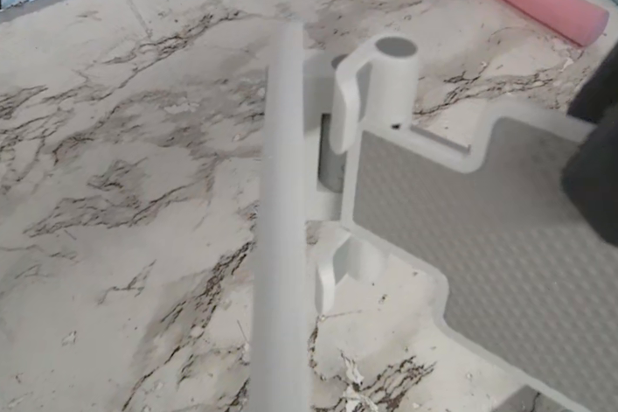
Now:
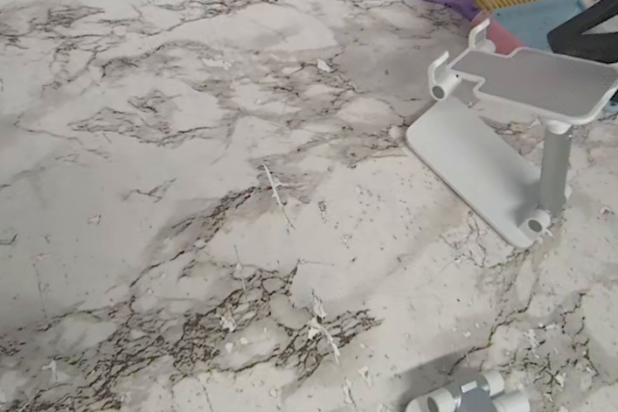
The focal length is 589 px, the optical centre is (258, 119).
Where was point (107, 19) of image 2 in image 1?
[51, 96]
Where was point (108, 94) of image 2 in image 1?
[64, 181]
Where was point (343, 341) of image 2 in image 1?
[391, 406]
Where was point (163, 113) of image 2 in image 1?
[130, 185]
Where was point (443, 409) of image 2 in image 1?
out of view
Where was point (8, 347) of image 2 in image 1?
out of view
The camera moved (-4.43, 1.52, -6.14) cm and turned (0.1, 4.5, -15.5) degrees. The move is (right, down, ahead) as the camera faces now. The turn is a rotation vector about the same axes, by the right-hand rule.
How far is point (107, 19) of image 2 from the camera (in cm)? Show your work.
In image 1: (51, 96)
Lens distortion: small, but non-square pixels can throw off triangulation
Estimated depth ≈ 43.3 cm
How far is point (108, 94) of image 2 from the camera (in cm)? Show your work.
In image 1: (64, 181)
Lens distortion: small
Without the rotation = (64, 181) rotated by (-0.1, -4.5, 15.5) degrees = (2, 122)
Shift in x = 2 - 108 = -106 px
Pixels from centre = 2 - 258 = -256 px
Depth = (focal length * move right - pixels from centre * move ahead) / shift = (589 * (-4.43) - (-256) * (-6.14)) / (-106) = (-2609.27 - 1571.84) / (-106) = -4181.11 / (-106) = 39.4 cm
